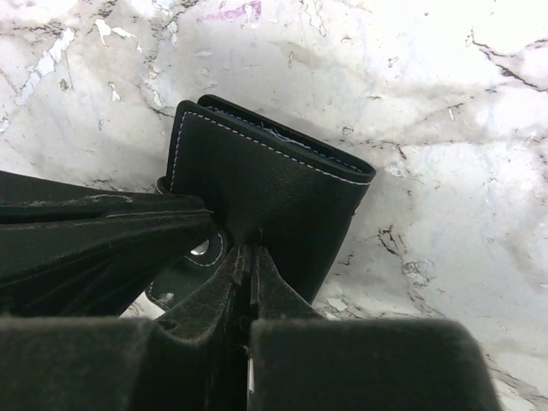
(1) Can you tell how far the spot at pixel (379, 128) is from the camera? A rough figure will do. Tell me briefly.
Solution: Along the camera's viewing axis, the spot at pixel (379, 128) is 13 cm out.
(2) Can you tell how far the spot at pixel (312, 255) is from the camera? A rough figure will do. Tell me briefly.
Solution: Along the camera's viewing axis, the spot at pixel (312, 255) is 14 cm out.
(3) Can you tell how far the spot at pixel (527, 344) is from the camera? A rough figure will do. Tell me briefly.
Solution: Along the camera's viewing axis, the spot at pixel (527, 344) is 14 cm out.
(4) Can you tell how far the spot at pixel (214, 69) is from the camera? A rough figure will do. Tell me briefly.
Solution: Along the camera's viewing axis, the spot at pixel (214, 69) is 14 cm out.
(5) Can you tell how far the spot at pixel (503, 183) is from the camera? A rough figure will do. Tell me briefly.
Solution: Along the camera's viewing axis, the spot at pixel (503, 183) is 12 cm out.
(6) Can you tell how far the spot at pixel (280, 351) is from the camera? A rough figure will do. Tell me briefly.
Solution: Along the camera's viewing axis, the spot at pixel (280, 351) is 3 cm out.
